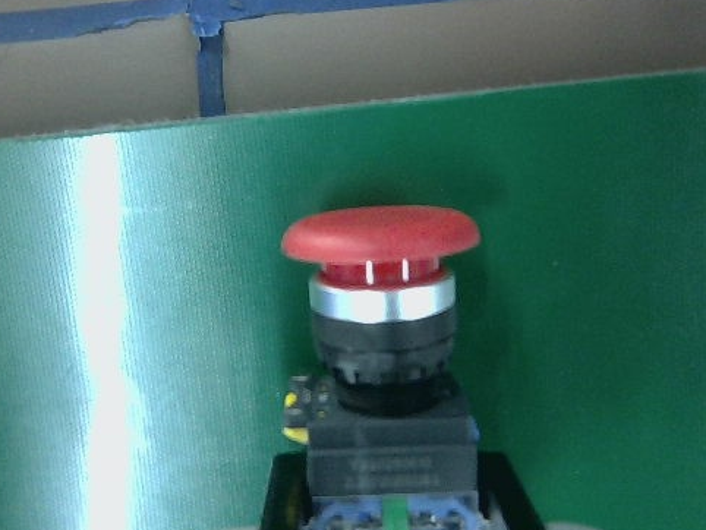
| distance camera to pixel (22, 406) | 16 centimetres |
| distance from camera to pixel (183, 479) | 16 centimetres |
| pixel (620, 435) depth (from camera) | 16 centimetres |
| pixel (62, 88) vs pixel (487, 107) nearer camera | pixel (487, 107) |
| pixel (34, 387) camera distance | 16 centimetres |
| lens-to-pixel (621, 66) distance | 22 centimetres |
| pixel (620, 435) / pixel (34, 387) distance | 14 centimetres |
